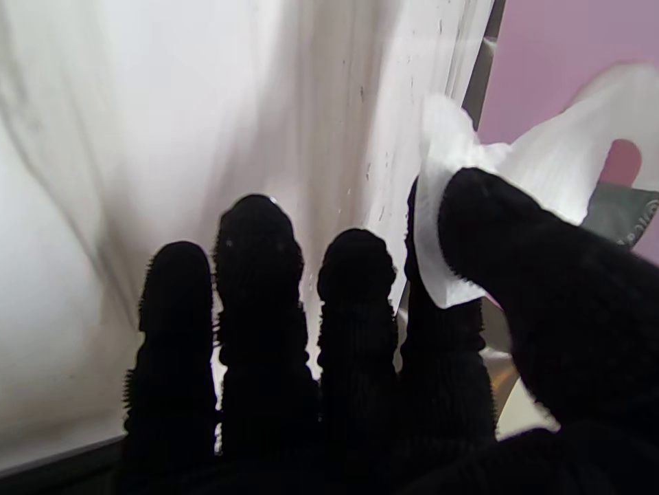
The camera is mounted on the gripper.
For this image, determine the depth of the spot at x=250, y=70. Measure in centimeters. 14.8 cm
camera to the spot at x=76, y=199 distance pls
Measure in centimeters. 10.5 cm
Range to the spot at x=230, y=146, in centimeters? 15.1 cm
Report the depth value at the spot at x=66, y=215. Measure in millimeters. 105 mm
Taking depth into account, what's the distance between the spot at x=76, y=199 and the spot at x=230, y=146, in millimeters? 61 mm
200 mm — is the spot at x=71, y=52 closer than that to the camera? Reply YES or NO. YES
